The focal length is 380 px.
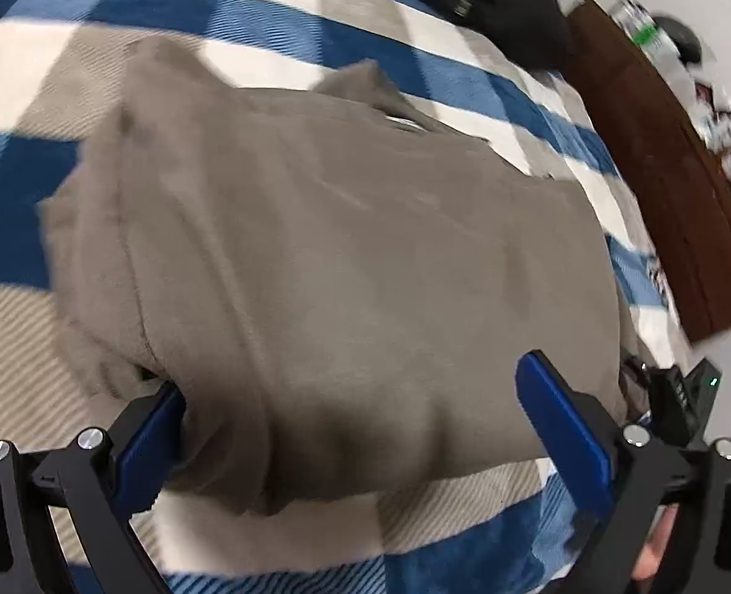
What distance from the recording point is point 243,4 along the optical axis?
38.5cm

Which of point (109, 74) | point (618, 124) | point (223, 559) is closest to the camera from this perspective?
point (223, 559)

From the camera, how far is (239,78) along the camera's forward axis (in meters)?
0.325

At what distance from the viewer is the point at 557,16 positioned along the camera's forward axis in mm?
549

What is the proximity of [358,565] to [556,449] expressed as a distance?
0.180m

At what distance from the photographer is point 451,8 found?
57.9cm

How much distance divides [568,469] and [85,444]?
11.7 centimetres

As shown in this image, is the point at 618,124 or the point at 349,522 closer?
the point at 349,522

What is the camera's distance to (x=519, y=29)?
570 mm

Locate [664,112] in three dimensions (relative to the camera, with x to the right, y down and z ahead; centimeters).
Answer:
(94.5, -53.8, 78.9)

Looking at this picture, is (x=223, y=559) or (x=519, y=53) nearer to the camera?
(x=223, y=559)

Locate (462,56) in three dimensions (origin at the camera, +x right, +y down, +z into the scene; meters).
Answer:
(0.176, -0.423, 0.558)

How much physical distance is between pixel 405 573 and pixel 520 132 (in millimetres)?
591

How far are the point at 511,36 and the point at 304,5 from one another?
17.05 inches

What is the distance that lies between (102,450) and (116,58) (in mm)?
399

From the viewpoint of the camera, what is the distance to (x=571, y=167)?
22.24 inches

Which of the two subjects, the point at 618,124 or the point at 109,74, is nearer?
the point at 109,74

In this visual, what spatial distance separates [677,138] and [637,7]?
608 mm

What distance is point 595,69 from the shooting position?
99.1 centimetres

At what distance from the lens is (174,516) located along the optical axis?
163 millimetres

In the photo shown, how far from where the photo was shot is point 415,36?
1.706 feet

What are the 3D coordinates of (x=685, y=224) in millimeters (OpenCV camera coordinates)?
(926, -174, 781)

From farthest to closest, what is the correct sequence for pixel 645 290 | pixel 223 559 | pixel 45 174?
pixel 645 290, pixel 45 174, pixel 223 559
